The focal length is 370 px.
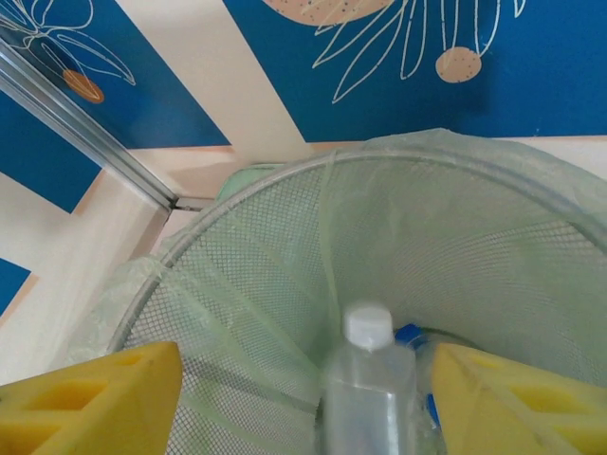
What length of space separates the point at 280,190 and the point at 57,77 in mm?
485

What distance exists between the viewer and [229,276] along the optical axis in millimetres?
263

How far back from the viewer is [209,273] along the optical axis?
250 mm

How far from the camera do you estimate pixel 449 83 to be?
1.067 ft

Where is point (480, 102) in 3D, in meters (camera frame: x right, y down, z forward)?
(0.160, -0.112, 0.330)

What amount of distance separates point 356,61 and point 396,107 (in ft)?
0.209

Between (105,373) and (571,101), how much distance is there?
0.367 metres

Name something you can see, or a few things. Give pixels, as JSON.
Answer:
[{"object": "clear bottle", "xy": [370, 384]}]

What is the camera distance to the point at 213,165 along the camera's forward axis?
0.605 metres

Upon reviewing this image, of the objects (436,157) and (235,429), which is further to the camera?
(235,429)

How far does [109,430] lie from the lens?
6.2 cm

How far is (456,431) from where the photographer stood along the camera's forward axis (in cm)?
8.0

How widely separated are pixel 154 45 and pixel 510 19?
1.151ft

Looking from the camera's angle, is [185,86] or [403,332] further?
[185,86]

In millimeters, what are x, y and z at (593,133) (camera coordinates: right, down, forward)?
(250, -81, 317)

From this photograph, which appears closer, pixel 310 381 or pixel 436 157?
pixel 436 157

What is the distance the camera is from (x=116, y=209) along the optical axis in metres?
0.696

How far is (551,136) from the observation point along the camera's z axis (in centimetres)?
33.4
